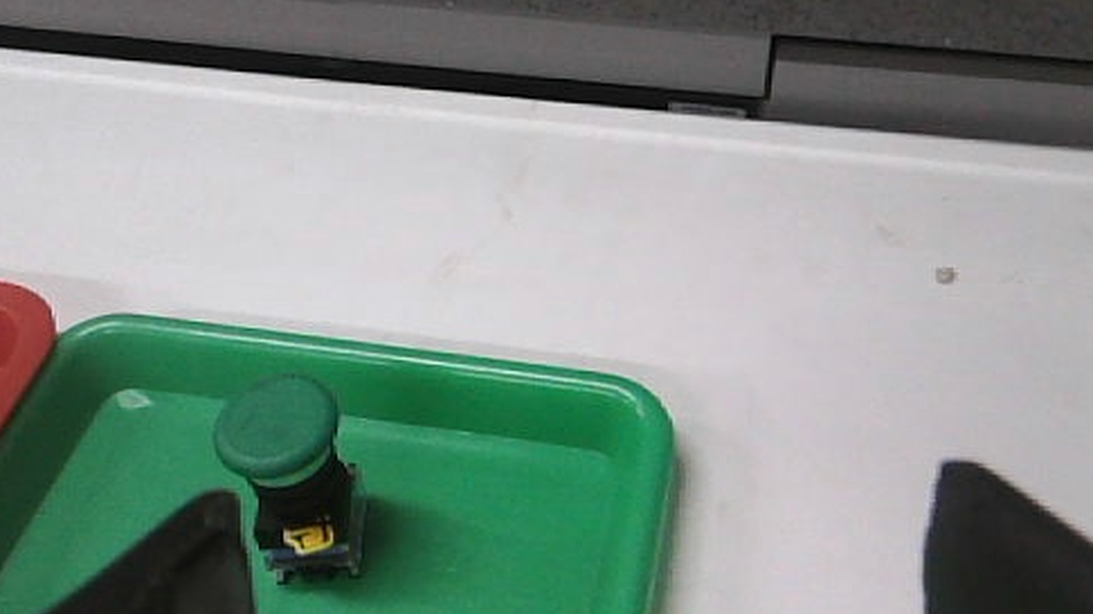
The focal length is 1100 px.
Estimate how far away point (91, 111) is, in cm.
58.5
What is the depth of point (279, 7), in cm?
57.7
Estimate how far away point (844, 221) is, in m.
0.51
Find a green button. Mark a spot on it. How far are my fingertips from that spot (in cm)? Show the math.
Where the fingertips would meet: pixel (603, 561), depth ≈ 11.7 cm
Green button: pixel (275, 430), depth ≈ 34.4 cm
Ahead = object depth - fingertip depth = 34.4 - 11.7 = 22.7 cm
Right of the fingertips ≈ -9.6 cm
Down from the fingertips ≈ 2.2 cm
Distance = √(ahead² + right² + down²) = √(22.7² + (-9.6)² + 2.2²) = 24.7 cm
